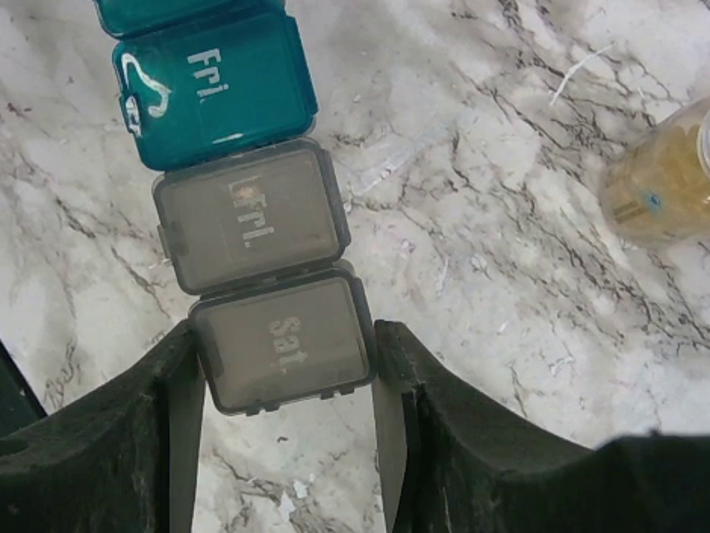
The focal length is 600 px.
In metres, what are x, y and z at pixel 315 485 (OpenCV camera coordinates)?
(-0.018, 0.102, 0.277)

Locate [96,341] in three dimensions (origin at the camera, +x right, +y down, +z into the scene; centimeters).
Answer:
(-12.9, 3.7, 29.0)

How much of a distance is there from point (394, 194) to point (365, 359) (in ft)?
0.537

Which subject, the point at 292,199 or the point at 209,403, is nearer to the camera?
the point at 292,199

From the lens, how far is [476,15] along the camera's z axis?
29.1 centimetres

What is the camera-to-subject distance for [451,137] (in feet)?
0.941

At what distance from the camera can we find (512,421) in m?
0.085

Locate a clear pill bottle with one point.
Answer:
(707, 167)

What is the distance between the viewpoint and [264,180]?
125 millimetres

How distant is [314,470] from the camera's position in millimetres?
278

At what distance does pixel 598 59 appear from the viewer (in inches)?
11.25

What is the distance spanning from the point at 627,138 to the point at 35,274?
297 millimetres

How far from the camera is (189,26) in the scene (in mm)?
119

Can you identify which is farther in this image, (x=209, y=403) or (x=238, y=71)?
(x=209, y=403)

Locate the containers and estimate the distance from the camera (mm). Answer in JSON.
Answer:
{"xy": [232, 144], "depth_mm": 123}

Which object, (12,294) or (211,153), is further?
(12,294)

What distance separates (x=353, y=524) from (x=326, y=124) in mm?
189

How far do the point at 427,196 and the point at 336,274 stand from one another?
164 millimetres

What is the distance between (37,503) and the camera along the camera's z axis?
53 millimetres
